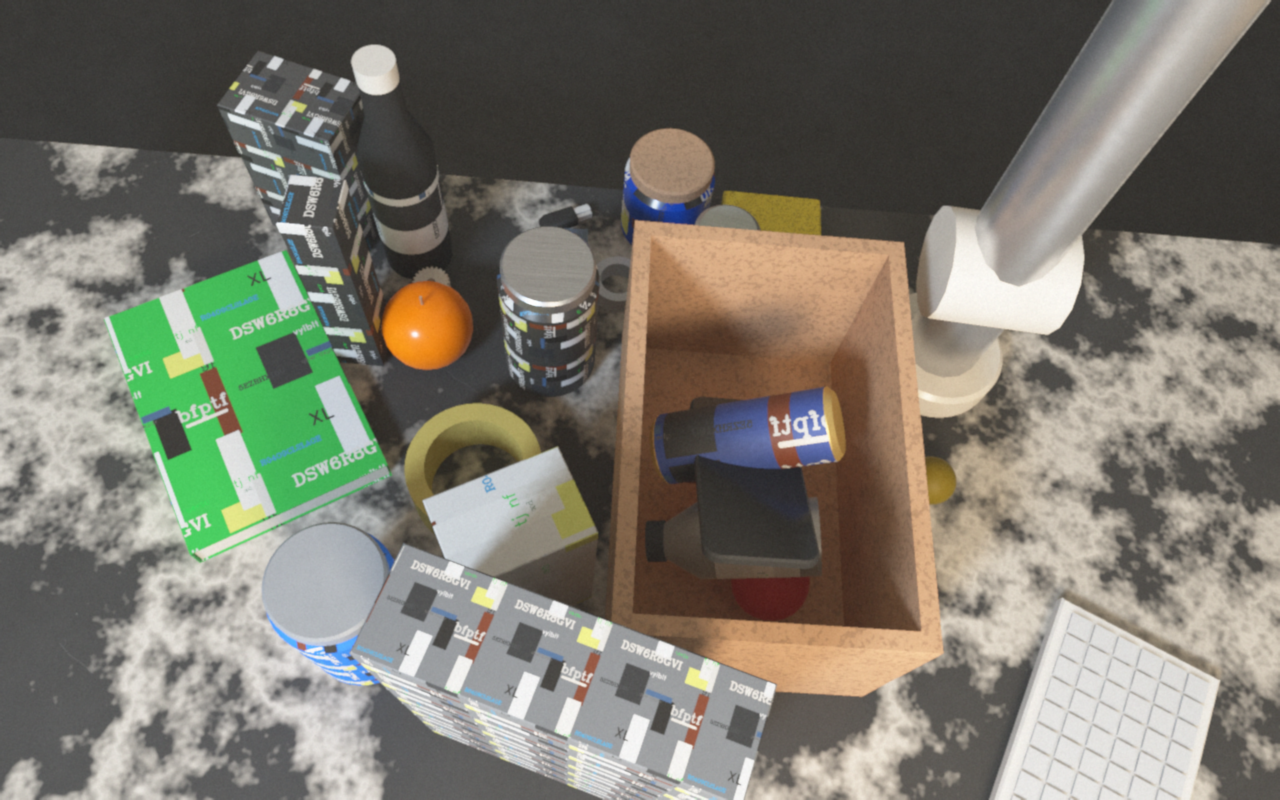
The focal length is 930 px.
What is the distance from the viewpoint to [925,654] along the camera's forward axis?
562 millimetres

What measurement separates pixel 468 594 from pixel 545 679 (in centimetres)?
5.3

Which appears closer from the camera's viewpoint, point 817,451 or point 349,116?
point 817,451

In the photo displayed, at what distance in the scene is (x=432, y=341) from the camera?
75.2cm

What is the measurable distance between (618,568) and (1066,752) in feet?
1.257

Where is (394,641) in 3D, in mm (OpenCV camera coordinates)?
(-110, 108, 416)

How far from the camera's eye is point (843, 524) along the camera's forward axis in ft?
2.468

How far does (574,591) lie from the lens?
685mm

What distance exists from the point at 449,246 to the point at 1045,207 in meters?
0.496

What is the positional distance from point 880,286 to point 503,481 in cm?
31.9

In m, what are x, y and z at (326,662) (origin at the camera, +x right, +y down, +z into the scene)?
(-0.203, 0.170, 0.601)

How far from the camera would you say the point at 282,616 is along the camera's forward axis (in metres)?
0.562

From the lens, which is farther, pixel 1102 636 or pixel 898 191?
pixel 898 191

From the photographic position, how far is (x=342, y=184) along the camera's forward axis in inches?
25.26

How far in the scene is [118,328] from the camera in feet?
2.542

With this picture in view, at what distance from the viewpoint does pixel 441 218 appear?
79.5 cm

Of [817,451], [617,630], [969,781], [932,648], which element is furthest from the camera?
[969,781]

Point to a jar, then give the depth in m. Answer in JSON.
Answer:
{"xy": [549, 310], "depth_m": 0.674}
